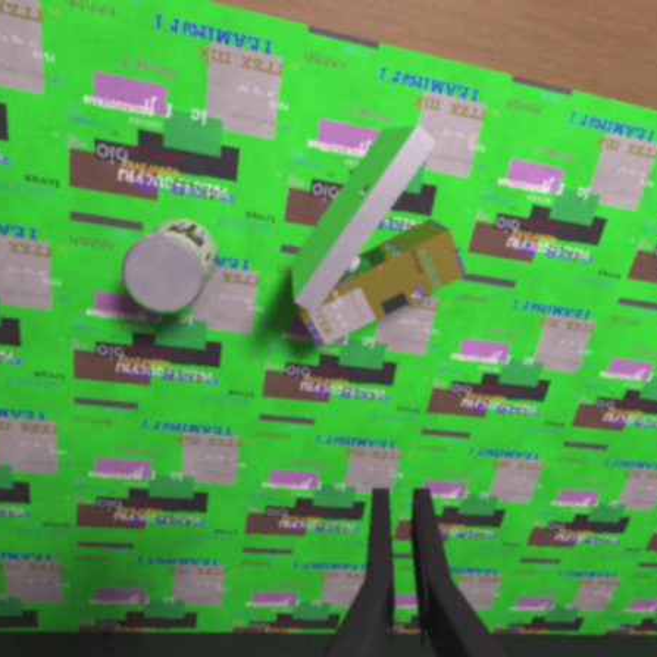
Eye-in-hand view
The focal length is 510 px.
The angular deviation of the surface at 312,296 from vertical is 90 degrees.
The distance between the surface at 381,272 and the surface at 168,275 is 20.8 cm.
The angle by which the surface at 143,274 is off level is 0 degrees.
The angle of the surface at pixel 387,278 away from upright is 90 degrees.
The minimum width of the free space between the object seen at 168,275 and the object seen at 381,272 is 9.1 cm.
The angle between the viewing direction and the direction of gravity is 20 degrees.
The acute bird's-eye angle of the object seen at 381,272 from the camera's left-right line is 27 degrees.
